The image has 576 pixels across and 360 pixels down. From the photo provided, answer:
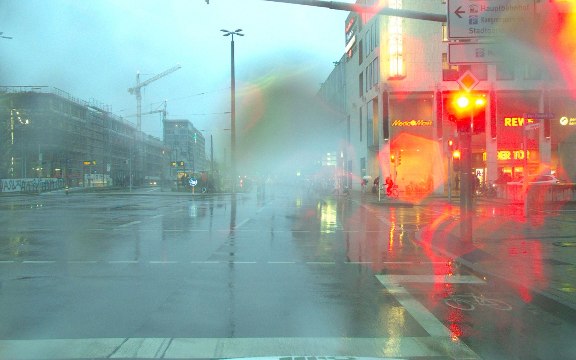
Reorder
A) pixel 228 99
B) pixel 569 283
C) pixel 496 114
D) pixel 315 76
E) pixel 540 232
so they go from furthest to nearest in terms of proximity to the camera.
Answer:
pixel 315 76 > pixel 496 114 > pixel 228 99 > pixel 540 232 > pixel 569 283

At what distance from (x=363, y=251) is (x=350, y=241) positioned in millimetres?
1856

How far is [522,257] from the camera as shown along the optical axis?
8.98 metres

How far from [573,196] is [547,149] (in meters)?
23.7

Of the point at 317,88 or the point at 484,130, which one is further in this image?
the point at 317,88

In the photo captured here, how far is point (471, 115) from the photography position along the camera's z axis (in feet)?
162

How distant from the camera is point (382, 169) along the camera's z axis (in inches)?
1809

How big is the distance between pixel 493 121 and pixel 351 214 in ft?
62.1

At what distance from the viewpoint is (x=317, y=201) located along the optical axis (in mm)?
62414

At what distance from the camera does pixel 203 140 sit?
3992 cm

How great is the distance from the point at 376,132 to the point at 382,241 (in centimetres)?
1071

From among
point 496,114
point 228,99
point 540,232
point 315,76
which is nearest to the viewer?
point 540,232

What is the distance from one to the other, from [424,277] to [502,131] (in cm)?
4657

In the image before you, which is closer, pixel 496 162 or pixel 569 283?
pixel 569 283

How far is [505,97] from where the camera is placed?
49.2 metres

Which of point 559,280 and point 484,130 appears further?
point 484,130

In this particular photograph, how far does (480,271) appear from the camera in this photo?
806 centimetres

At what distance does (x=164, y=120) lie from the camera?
39.1 meters

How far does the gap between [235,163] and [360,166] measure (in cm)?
1598

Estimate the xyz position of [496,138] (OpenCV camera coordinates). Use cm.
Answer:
(1915, -346, 4559)

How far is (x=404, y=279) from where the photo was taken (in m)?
7.37

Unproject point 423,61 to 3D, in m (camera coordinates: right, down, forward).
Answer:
(3.10, -2.63, 11.53)

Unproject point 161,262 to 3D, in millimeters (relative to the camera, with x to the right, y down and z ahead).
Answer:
(-2310, 1423, 8513)
